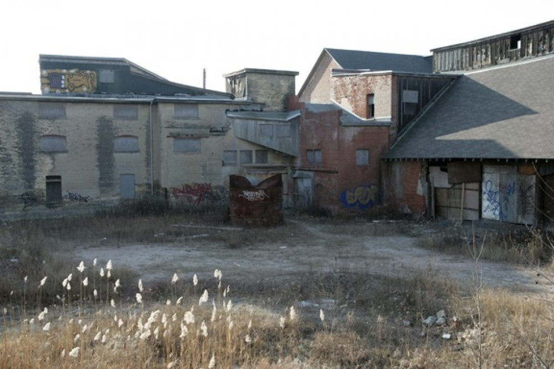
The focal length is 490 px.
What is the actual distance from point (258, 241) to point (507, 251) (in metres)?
8.22

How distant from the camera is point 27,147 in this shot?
25.7 m

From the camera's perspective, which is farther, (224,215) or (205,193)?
(205,193)

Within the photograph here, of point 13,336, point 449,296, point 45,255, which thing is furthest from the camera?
point 45,255

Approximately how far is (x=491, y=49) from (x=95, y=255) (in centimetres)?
2458

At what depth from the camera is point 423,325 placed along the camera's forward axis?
8.21 metres

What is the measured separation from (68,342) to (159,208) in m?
19.6

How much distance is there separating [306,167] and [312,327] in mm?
19807

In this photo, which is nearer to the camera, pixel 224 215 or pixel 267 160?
pixel 224 215

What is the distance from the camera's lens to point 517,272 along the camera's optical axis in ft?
41.3

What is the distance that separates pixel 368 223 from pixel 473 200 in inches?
186

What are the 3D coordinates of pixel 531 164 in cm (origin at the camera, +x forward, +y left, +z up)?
(1794, -938, 74)

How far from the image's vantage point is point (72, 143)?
26.6 metres

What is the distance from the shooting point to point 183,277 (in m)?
12.0

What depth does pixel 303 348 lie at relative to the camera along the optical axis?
740cm

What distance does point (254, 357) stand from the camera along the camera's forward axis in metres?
6.87

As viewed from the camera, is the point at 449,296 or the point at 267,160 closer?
the point at 449,296

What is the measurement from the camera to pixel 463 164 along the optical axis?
20.6 meters

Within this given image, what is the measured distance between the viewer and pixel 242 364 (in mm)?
6645

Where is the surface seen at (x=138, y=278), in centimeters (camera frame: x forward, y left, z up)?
(1171, 332, -227)

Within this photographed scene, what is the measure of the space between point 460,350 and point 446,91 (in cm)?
2170

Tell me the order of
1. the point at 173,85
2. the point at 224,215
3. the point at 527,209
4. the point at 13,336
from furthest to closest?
1. the point at 173,85
2. the point at 224,215
3. the point at 527,209
4. the point at 13,336

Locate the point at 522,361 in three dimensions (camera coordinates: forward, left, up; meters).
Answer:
(6.98, -3.52, -2.54)
